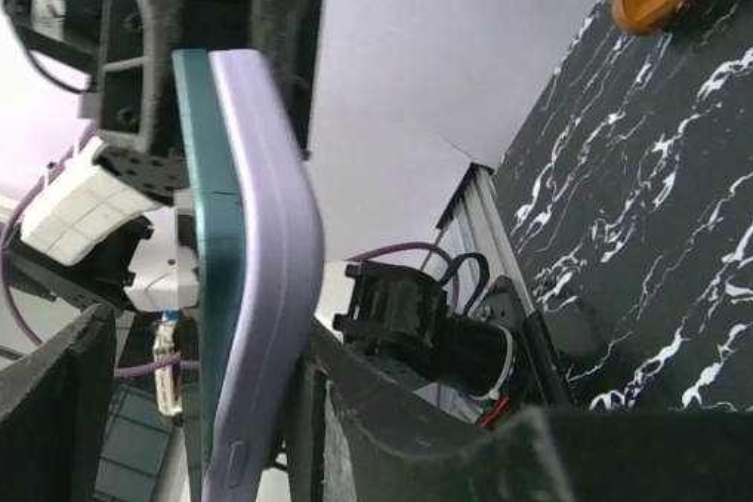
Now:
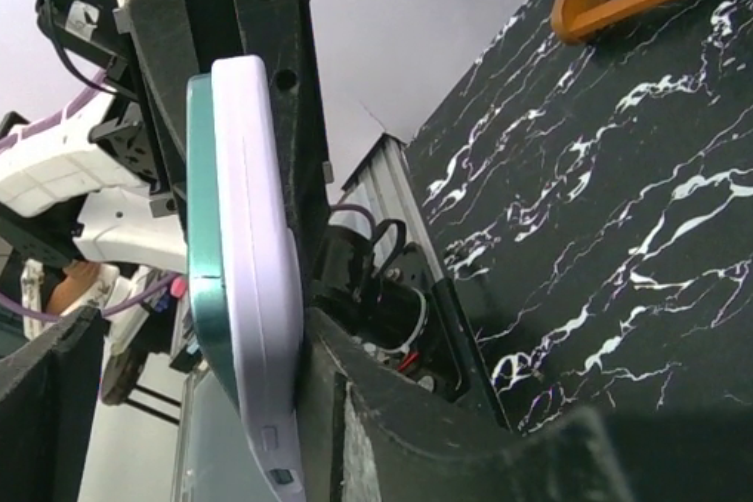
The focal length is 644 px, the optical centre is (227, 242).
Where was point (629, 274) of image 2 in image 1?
[724, 287]
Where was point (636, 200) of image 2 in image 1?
[727, 198]
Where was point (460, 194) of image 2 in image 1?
[546, 217]
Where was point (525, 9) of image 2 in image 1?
[599, 7]
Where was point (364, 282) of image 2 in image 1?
[434, 324]
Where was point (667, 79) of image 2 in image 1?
[751, 52]
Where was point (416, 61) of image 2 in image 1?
[492, 83]
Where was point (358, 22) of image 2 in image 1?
[421, 55]
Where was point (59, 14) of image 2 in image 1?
moved
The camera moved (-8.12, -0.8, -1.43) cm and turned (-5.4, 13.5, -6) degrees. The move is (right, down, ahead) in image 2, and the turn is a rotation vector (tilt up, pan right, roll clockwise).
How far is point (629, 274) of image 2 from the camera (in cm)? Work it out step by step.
Same point in image 1: (724, 287)
Lens distortion: too large to triangulate
Depth by eye ≈ 41.4 cm
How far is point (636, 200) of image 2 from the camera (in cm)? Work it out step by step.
Same point in image 1: (727, 198)
Lens distortion: too large to triangulate
Depth by eye ≈ 43.3 cm
